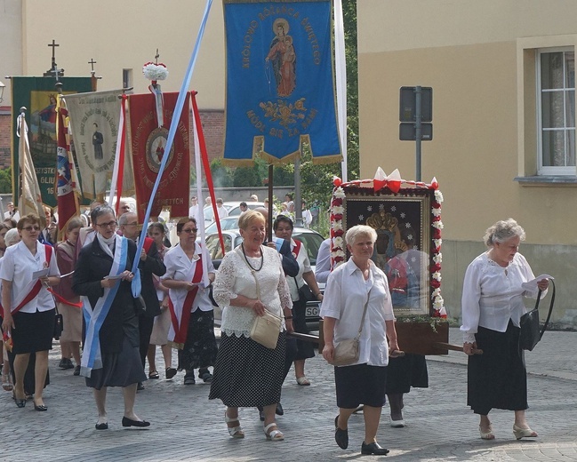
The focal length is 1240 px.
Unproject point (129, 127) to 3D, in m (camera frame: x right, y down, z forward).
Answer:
(-1.87, -1.22, 14.55)

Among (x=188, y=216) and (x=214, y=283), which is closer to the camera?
(x=214, y=283)

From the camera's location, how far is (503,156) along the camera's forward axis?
1797 centimetres

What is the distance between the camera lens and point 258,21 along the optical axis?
12594mm

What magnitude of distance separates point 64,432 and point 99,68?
132 feet

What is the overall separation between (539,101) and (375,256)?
26.1 ft

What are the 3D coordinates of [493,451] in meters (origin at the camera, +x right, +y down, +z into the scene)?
(1.50, 1.61, 9.04)

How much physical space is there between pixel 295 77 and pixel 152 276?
8.57ft

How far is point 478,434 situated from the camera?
983cm

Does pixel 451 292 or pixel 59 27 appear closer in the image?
pixel 451 292

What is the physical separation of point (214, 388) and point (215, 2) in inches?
1480

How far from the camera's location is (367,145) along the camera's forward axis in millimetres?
20094

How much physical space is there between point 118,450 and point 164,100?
582 cm

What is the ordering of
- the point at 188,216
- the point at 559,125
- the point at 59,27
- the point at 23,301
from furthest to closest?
1. the point at 59,27
2. the point at 559,125
3. the point at 188,216
4. the point at 23,301

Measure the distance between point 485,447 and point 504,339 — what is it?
34.2 inches

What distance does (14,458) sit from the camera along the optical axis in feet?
30.5

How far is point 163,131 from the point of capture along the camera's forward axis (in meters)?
14.5

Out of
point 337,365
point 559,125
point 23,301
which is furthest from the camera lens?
point 559,125

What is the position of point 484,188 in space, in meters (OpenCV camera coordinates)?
(2.89, -0.62, 18.23)

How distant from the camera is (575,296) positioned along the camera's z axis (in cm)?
1698

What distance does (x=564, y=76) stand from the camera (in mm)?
17391

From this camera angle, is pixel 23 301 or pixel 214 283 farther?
pixel 23 301

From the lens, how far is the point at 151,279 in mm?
13148
